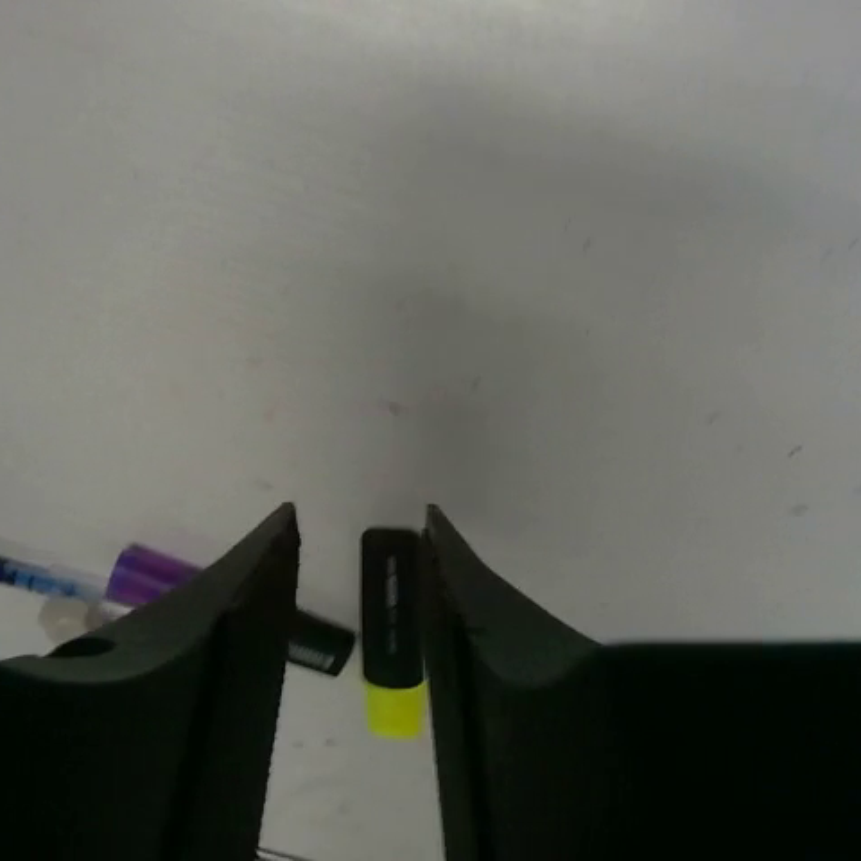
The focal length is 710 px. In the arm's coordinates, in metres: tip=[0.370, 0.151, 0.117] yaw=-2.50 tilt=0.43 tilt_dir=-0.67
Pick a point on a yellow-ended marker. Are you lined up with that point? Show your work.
Yellow-ended marker: at (391, 551)
Spot straight below the gripper: (408, 353)
Offset right in the picture ≈ -0.004 m
Offset up in the picture ≈ -0.079 m
Picture right, in the arm's axes = (cos(yaw), sin(yaw)) = (cos(-2.50), sin(-2.50)) = (-0.801, -0.598)
Picture up, in the arm's axes = (-sin(yaw), cos(yaw)) = (0.598, -0.801)
Move = offset right × picture right + offset up × picture up = -0.004 × (-0.801, -0.598) + (-0.079) × (0.598, -0.801) = (-0.044, 0.066) m
New position = tip + move = (0.370, 0.151) + (-0.044, 0.066) = (0.326, 0.217) m
Length of the move = √((-0.044)² + 0.066²) = 0.079 m
Lined up (within 0.02 m)? 0.079 ≥ 0.02, so no
